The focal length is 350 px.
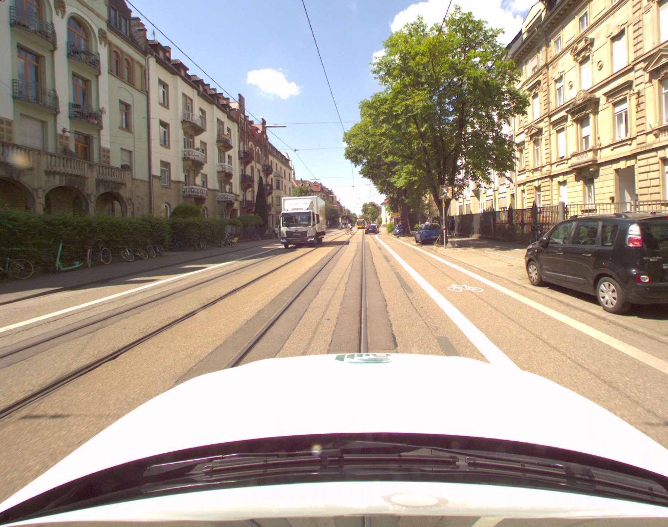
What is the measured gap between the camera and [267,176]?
62.2 m

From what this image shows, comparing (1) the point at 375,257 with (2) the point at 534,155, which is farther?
(2) the point at 534,155

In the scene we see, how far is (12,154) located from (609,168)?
30563 mm

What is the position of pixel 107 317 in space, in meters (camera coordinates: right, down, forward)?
(-3.88, 0.89, 6.43)

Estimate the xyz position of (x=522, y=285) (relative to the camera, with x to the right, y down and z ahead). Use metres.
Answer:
(4.61, 0.53, 8.22)

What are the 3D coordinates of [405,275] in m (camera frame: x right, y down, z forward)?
(2.07, 0.31, 9.81)

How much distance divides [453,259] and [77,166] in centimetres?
1989

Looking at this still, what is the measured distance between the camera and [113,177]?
2159 cm

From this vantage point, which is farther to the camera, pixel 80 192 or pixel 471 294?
pixel 80 192

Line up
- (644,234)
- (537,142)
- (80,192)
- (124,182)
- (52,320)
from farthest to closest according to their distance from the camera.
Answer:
(537,142), (124,182), (80,192), (52,320), (644,234)

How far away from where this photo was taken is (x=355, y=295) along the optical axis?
726 centimetres

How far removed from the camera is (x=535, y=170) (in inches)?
1080

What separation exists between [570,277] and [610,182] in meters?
18.2

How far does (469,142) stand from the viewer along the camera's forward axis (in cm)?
1633

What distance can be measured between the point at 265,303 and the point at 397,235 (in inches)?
1344

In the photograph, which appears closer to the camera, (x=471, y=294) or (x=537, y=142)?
(x=471, y=294)

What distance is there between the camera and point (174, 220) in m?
23.1

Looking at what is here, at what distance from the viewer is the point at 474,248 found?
1777 centimetres

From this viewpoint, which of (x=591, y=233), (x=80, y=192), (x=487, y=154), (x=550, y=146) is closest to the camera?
(x=591, y=233)

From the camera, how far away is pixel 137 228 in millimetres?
17621

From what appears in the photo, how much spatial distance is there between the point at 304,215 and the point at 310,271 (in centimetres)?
1307

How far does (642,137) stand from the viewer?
16178 mm

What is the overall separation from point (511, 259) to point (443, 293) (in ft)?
23.1
